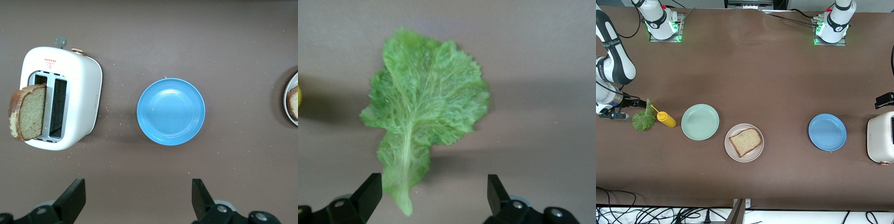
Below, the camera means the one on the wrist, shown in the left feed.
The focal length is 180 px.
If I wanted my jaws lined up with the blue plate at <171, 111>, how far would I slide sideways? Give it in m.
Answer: 0.071 m to the right.
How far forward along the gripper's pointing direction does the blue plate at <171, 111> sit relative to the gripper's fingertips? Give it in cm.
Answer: Approx. 38.0 cm.
